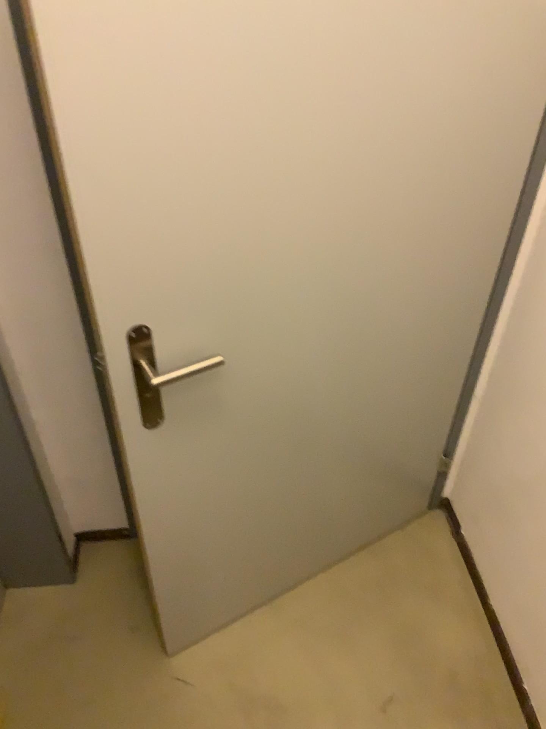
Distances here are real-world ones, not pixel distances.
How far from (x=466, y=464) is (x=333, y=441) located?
1.83ft

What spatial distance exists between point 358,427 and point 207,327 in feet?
1.93

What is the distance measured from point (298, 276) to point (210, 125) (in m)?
0.34

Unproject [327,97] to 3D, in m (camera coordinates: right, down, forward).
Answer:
(0.08, -0.39, 0.90)

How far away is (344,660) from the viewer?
1.63 metres

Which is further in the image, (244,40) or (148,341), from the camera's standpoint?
(148,341)

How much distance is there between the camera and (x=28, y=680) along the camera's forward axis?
5.15 feet

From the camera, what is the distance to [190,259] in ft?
3.10

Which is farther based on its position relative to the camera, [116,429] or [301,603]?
[301,603]

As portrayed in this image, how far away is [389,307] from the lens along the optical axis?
1.28m

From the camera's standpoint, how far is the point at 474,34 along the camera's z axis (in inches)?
38.9

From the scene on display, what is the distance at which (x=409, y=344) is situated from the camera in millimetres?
1407

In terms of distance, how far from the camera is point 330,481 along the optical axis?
1.56 m

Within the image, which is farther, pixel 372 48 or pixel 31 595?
pixel 31 595

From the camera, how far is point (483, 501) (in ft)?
5.54

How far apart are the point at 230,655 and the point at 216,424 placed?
2.62 ft

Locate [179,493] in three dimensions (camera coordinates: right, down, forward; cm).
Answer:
(-19, 28, 127)

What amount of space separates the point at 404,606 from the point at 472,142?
1279mm

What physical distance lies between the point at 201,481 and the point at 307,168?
2.21 ft

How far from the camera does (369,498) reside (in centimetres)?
175

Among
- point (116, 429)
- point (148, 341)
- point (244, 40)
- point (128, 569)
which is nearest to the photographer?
point (244, 40)

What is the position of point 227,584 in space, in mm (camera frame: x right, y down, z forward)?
(-116, 595, 1594)

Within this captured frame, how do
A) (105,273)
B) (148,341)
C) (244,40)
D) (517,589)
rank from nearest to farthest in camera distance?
(244,40) → (105,273) → (148,341) → (517,589)
